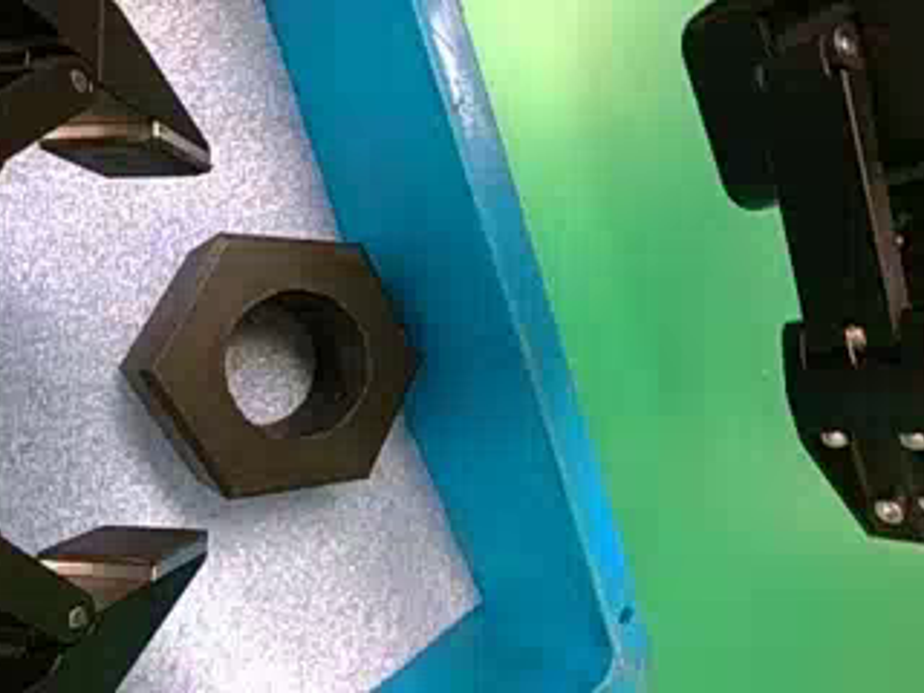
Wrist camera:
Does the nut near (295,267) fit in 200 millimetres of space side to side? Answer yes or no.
Yes.

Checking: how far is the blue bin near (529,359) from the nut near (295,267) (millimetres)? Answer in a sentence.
Going straight from the blue bin near (529,359) to the nut near (295,267) covers 91 millimetres.

